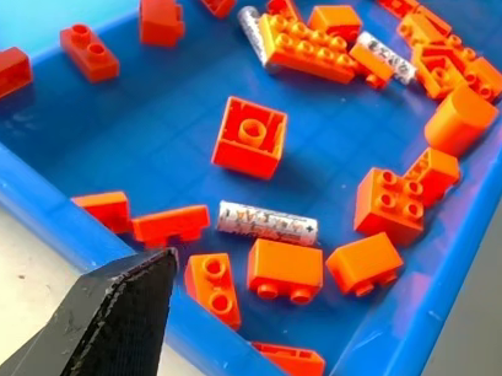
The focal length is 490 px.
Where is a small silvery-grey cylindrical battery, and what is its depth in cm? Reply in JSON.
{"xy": [239, 219], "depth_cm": 21.3}
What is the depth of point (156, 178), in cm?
22.4
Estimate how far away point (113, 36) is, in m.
0.26
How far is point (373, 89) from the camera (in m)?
0.32
